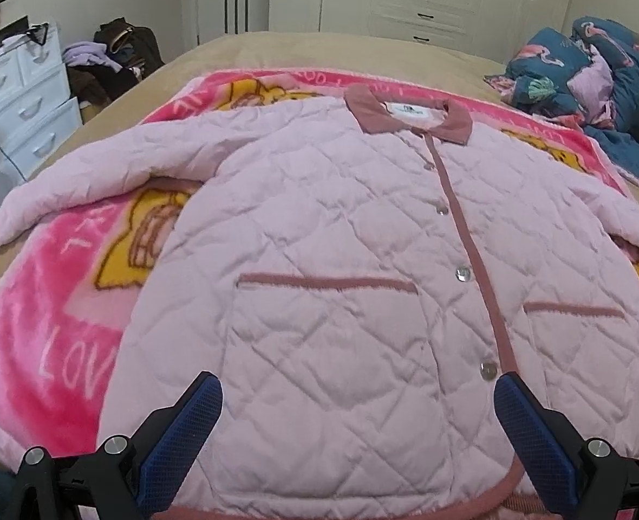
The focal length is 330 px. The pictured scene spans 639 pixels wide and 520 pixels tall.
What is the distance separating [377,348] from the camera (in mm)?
218

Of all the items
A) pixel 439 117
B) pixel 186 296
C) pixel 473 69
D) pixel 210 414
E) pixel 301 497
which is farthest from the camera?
pixel 473 69

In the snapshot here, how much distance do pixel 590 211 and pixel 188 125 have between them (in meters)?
0.627

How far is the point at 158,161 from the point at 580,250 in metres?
0.540

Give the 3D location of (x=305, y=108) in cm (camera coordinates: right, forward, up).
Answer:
(-2.8, 51.7, 25.2)

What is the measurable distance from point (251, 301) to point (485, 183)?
35.1cm

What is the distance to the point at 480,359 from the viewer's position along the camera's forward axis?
0.725ft

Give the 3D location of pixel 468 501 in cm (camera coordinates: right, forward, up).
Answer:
(8.9, 15.2, -15.0)

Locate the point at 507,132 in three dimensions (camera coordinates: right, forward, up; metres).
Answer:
(0.403, 0.611, 0.291)

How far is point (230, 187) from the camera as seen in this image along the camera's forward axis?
1.171 ft

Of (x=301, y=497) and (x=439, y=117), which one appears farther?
(x=439, y=117)

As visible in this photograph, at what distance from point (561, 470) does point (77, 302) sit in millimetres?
377

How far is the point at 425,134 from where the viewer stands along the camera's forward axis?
49.7 centimetres

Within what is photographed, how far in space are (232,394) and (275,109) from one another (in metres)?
0.463

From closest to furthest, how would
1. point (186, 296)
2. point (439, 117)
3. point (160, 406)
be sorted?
1. point (160, 406)
2. point (186, 296)
3. point (439, 117)

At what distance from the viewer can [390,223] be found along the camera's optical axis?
33.3 centimetres

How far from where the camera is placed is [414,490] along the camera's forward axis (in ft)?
0.524

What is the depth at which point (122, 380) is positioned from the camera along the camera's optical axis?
18.9 cm

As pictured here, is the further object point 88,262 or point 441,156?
point 441,156

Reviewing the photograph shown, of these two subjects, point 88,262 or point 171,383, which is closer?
point 171,383

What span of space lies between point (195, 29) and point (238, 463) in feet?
12.082

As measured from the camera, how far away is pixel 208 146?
0.400 meters

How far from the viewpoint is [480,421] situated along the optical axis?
0.187 meters
